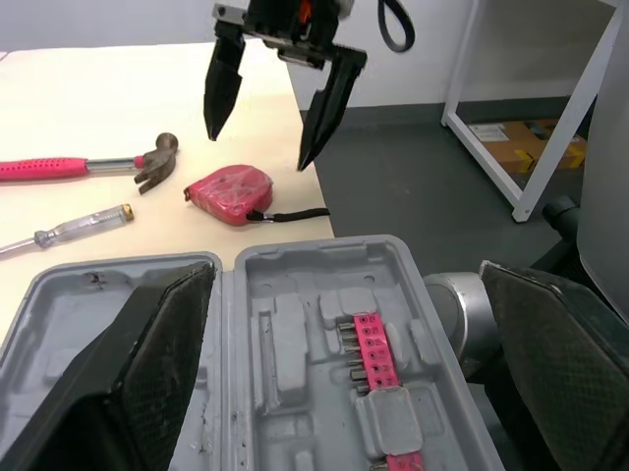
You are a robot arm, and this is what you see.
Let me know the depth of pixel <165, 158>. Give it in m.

Looks like 0.355 metres.

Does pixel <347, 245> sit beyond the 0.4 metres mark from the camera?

No.

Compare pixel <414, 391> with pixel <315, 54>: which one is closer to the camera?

Looks like pixel <414, 391>.

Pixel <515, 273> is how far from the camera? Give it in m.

The camera is 0.088 metres from pixel <515, 273>.

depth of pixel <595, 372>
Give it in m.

Pixel <595, 372> sits about 0.063 metres away.

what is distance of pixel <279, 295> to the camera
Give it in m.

Somewhere near 0.246 metres.

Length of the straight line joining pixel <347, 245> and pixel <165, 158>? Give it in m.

Just about 0.197 metres.

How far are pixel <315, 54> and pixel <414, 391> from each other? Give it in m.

Best guess: 0.212 metres.

